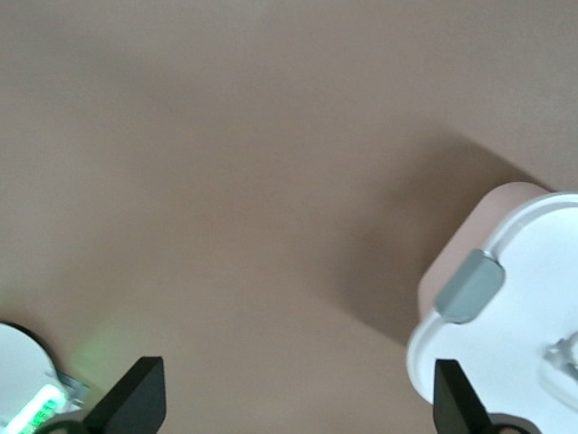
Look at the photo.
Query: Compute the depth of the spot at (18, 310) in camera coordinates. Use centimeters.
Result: approx. 63.3 cm
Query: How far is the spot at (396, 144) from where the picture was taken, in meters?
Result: approx. 0.490 m
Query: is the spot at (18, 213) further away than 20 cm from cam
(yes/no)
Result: yes
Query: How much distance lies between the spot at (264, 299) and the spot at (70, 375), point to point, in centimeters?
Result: approx. 30.6 cm
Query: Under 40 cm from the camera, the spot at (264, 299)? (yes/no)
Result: no
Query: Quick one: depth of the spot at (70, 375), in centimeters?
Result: approx. 65.9 cm
